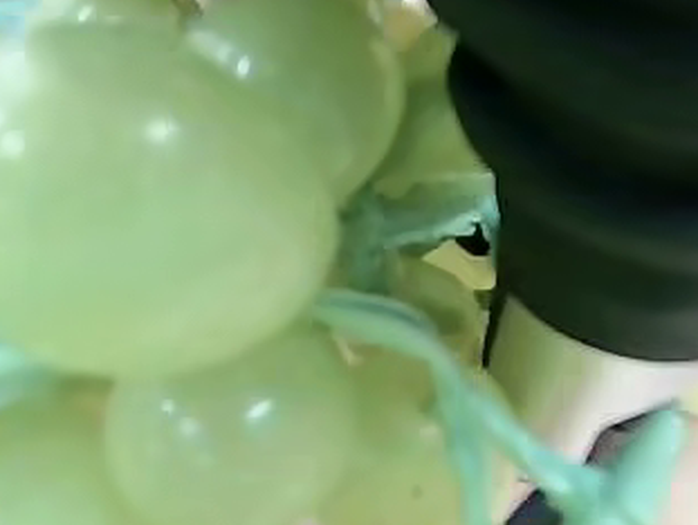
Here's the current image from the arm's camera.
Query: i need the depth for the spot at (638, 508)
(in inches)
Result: 3.3 in
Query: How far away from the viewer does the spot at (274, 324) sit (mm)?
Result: 74 mm
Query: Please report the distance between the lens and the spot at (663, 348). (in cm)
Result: 7.6 cm
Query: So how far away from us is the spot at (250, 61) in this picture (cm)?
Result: 7.7 cm
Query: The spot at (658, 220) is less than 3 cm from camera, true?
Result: no
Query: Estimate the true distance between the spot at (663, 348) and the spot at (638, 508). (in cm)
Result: 2.1 cm
